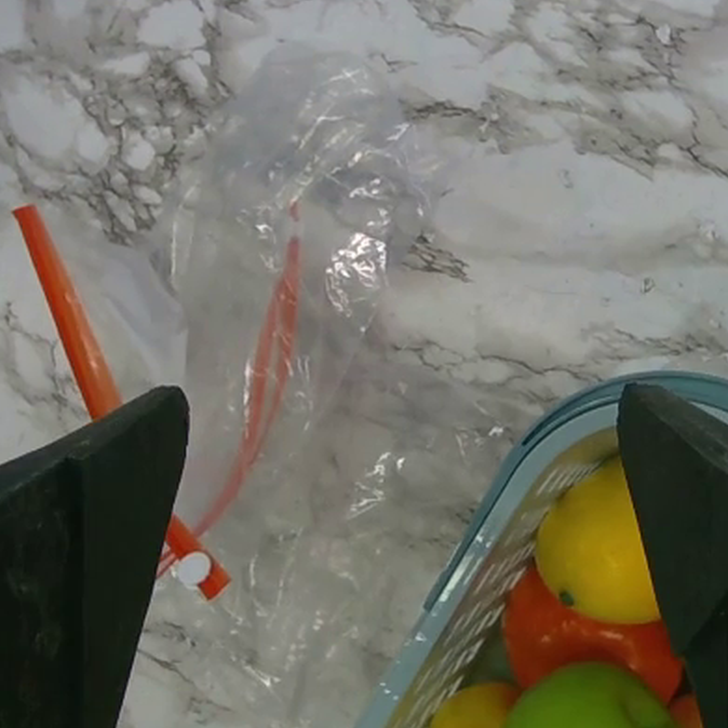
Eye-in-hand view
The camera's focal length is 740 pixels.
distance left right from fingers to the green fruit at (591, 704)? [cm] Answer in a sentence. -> I need to move sideways to line up with the green fruit at (591, 704), and the move is 6.5 centimetres right.
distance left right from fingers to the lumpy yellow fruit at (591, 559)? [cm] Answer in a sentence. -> I need to move sideways to line up with the lumpy yellow fruit at (591, 559), and the move is 6.9 centimetres right.
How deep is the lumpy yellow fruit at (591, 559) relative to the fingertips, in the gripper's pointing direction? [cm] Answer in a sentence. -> Moving straight along its axis, the tool tip reaches the level of the lumpy yellow fruit at (591, 559) after 2.5 centimetres.
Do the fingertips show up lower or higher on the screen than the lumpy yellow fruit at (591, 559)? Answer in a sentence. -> In the picture, the fingertips appear higher than the lumpy yellow fruit at (591, 559).
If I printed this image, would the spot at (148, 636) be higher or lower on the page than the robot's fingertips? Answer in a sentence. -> In the image, the spot at (148, 636) appears lower than the robot's fingertips.
